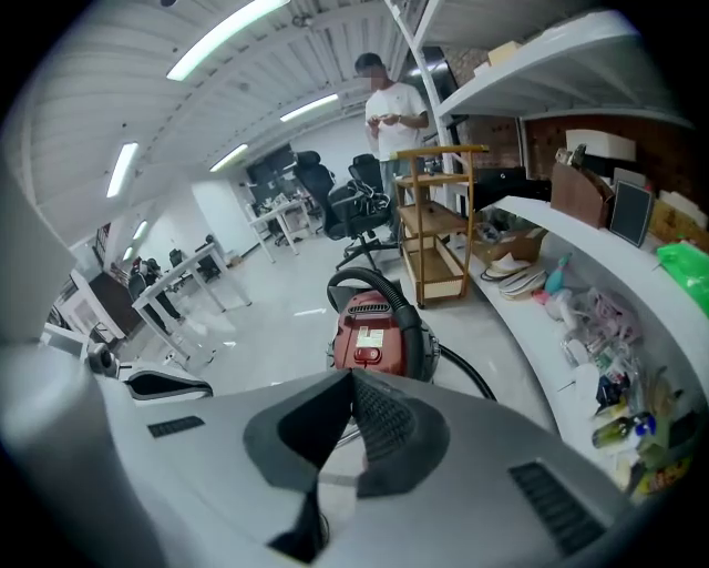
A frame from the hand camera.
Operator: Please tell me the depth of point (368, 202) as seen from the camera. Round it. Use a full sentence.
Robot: The camera's distance to point (368, 202) comes out to 1.3 m.
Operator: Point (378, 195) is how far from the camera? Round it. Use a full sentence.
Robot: Point (378, 195) is at a depth of 1.3 m.
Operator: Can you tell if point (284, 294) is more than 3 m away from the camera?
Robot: no
